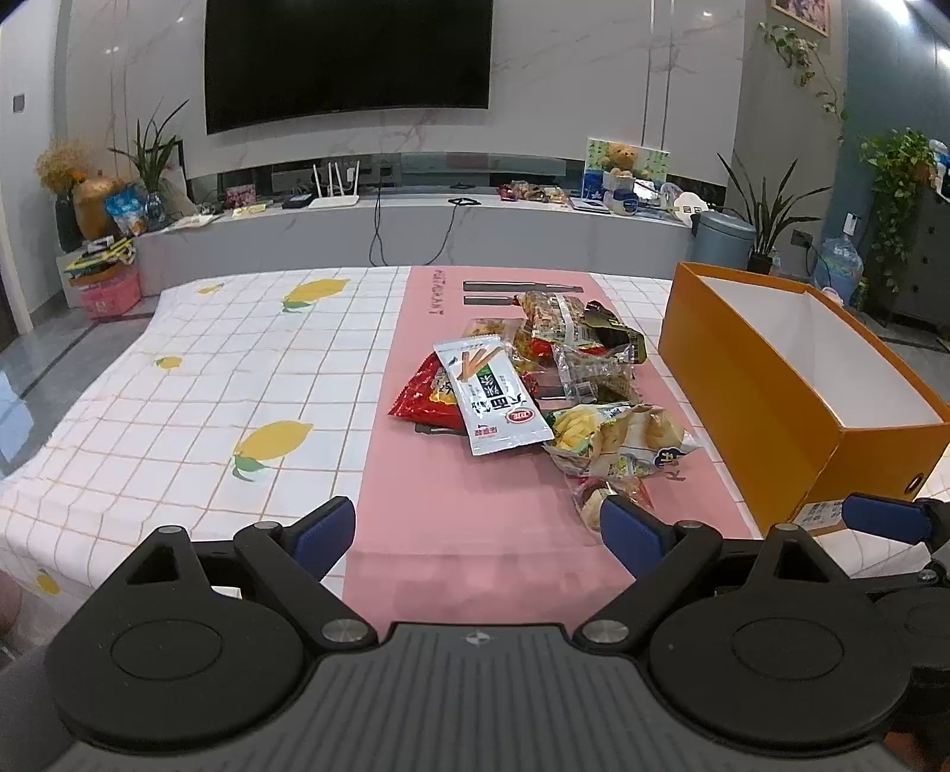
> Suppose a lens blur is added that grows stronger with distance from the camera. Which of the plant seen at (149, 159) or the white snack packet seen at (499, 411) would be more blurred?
The plant
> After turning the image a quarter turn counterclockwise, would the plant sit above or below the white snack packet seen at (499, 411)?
Below
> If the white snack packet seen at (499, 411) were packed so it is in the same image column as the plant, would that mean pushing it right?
No
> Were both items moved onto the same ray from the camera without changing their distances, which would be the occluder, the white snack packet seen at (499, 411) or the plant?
The white snack packet
